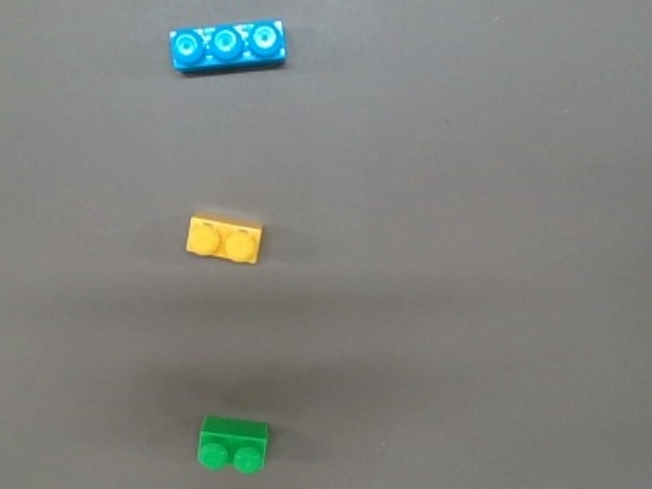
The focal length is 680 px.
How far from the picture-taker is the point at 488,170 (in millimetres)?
630

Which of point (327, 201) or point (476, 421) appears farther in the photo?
point (476, 421)

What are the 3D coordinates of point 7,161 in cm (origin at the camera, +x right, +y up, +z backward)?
(-29.0, 7.6, -59.8)

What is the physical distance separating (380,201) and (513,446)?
281 mm

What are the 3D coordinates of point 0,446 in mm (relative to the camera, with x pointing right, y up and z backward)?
(-326, -202, -648)

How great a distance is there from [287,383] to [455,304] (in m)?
0.177

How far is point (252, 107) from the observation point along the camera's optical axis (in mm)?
604

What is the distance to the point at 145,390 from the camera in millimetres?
647

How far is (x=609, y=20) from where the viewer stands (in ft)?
2.009

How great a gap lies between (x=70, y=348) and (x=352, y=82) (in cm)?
36.3

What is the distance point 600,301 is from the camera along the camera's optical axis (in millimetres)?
661

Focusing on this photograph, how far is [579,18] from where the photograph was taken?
0.610 metres

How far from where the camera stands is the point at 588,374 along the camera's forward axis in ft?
2.210

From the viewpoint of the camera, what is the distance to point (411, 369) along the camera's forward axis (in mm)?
661

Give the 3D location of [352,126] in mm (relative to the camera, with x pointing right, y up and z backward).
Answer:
(22, 105, -614)

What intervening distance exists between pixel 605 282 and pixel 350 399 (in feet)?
0.871

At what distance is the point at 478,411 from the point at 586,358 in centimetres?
11.5

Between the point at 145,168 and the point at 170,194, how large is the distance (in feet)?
0.106

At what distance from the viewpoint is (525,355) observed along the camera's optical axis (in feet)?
2.183

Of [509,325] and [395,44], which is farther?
[509,325]

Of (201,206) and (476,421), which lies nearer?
(201,206)
